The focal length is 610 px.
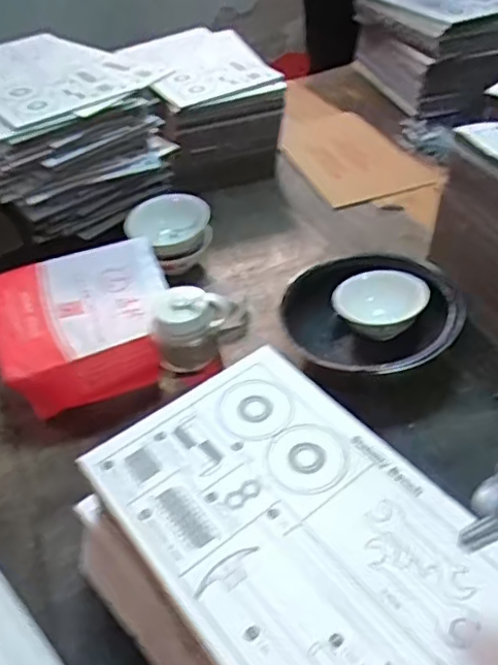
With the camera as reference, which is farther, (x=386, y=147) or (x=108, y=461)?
(x=386, y=147)

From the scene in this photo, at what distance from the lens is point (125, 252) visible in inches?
37.46

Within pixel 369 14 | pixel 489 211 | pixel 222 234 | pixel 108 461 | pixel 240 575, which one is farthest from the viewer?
pixel 369 14

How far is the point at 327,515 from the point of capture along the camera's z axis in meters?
0.518

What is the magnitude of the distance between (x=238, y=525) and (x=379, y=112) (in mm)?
1369

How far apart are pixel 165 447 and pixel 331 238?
681 mm

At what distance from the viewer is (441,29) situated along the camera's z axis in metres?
1.434

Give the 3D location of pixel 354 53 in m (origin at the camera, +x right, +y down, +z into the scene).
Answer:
(0.315, -0.837, 1.831)

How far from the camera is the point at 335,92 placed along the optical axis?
5.631 feet

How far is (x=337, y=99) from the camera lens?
5.602ft

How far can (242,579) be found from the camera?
1.585 feet

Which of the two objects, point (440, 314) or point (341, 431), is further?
point (440, 314)

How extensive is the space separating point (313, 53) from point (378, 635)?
2017mm

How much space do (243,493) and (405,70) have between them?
136.7 centimetres

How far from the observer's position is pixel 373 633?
44.9cm

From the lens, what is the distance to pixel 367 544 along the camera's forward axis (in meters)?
0.502

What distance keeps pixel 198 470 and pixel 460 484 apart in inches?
15.93

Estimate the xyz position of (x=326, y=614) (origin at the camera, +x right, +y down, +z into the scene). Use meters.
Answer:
(0.057, 0.210, 0.462)

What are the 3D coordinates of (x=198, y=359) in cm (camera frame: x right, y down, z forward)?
(-6.4, 3.5, 77.7)

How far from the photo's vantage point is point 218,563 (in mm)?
494

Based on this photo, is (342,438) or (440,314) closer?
(342,438)

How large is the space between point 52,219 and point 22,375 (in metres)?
0.438

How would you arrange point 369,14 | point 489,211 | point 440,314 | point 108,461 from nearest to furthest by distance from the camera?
point 108,461 < point 489,211 < point 440,314 < point 369,14
